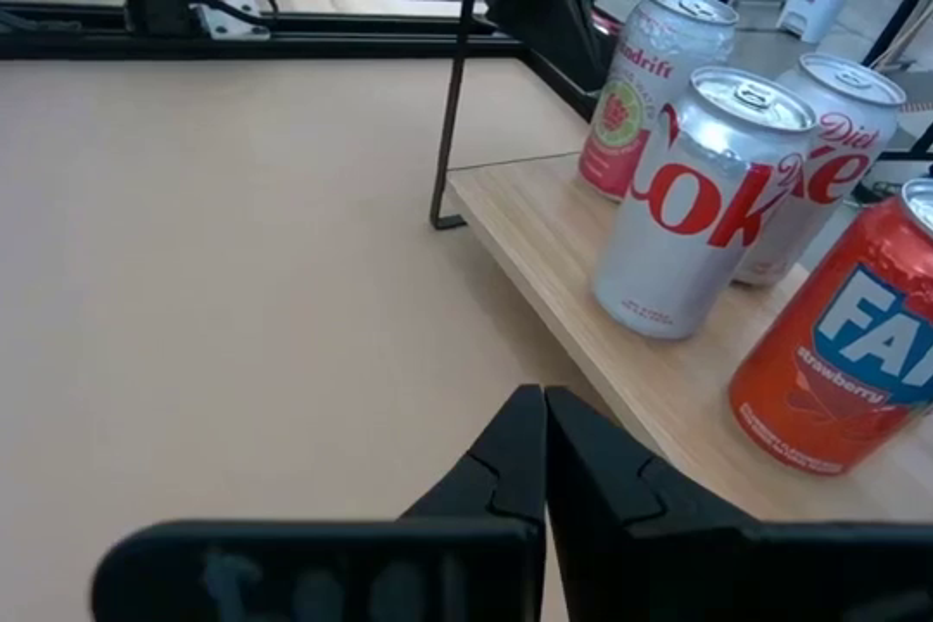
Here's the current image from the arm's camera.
Prompt: Scanning the photo from top to bottom, do you reach the silver-topped can @ column 719, row 170 before the orange-red Fanta strawberry can @ column 911, row 308?
a) no
b) yes
Response: b)

Prompt: Scanning the photo from its left edge to its right, does the centre come before or after the white can @ column 854, row 97?
a) before
b) after
Response: a)

Prompt: If the white can @ column 854, row 97 were moved to exactly where the orange-red Fanta strawberry can @ column 911, row 308 is, would it look smaller in the photo?
a) yes
b) no
Response: b)

Prompt: Which statement about distance from the camera is false: the orange-red Fanta strawberry can @ column 911, row 308 is nearer or the white can @ column 854, row 97 is nearer?
a) the white can is nearer
b) the orange-red Fanta strawberry can is nearer
Response: a)

Prompt: Suppose a toss meant for the orange-red Fanta strawberry can @ column 911, row 308 hit the silver-topped can @ column 719, row 170 instead. Did it go wide to the right or left of the target, as seen by the camera?
a) right
b) left
Response: b)

Prompt: If the camera wanted to lean toward the silver-topped can @ column 719, row 170, which way would it lean, left or right?
a) left
b) right
Response: b)

